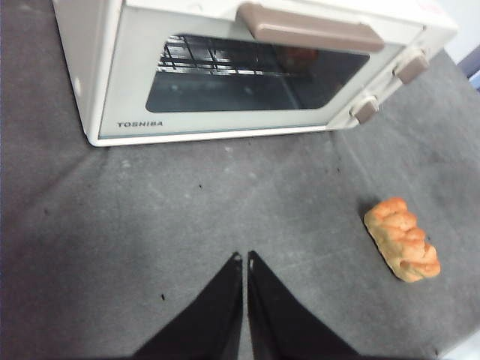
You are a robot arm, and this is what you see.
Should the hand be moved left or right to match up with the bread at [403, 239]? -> right
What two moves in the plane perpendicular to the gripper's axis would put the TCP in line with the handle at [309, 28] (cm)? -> 4.5 right and 8.7 up
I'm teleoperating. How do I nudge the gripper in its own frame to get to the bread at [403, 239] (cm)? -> 19.0 right, 13.9 down and 24.6 forward
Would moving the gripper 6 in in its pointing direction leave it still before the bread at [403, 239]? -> yes
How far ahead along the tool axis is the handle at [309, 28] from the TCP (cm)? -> 14.8
